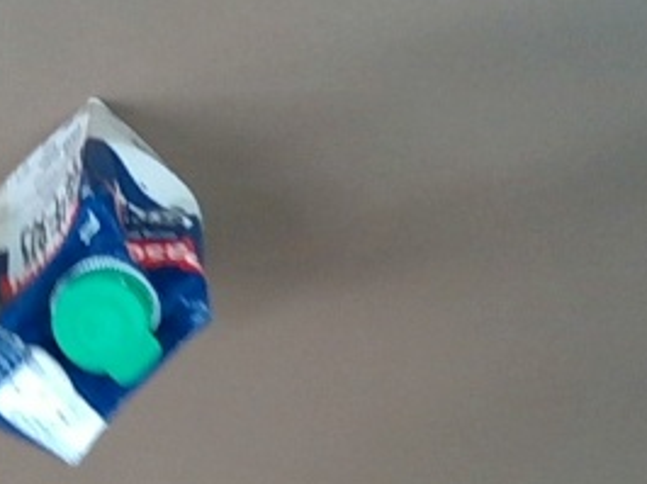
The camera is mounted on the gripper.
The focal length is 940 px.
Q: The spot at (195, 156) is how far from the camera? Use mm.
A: approximately 469 mm
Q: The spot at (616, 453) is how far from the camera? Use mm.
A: approximately 555 mm
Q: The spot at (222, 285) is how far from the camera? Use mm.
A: approximately 490 mm
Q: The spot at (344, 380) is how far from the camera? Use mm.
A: approximately 515 mm
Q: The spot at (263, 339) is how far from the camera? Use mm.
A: approximately 501 mm
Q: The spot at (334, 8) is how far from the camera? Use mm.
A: approximately 463 mm
